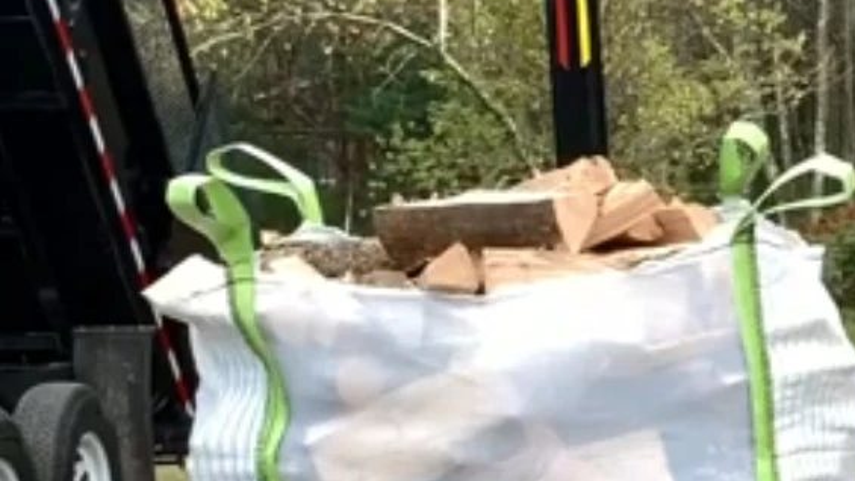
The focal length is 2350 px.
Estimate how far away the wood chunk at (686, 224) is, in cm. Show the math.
Opposite edges: (656, 221), (717, 221)
Actual span ≈ 10.8 cm
Apparent span = 717 − 656 = 61 px
Distance from the camera = focal length × actual span / apparent span = 2350 × 10.8 / 61 = 416.1 cm
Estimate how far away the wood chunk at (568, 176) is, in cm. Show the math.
Opposite edges: (522, 180), (614, 185)
Actual span ≈ 17.5 cm
Apparent span = √((614 − 522)² + (185 − 180)²) = 92 px
Distance from the camera = focal length × actual span / apparent span = 2350 × 17.5 / 92 = 447.0 cm
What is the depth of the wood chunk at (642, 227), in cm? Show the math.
Opposite edges: (623, 232), (662, 232)
Actual span ≈ 6.8 cm
Apparent span = 662 − 623 = 39 px
Distance from the camera = focal length × actual span / apparent span = 2350 × 6.8 / 39 = 409.7 cm
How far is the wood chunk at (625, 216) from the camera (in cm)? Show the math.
Opposite edges: (581, 248), (655, 189)
Actual span ≈ 16.7 cm
Apparent span = √((655 − 581)² + (248 − 189)²) = 95 px
Distance from the camera = focal length × actual span / apparent span = 2350 × 16.7 / 95 = 413.1 cm
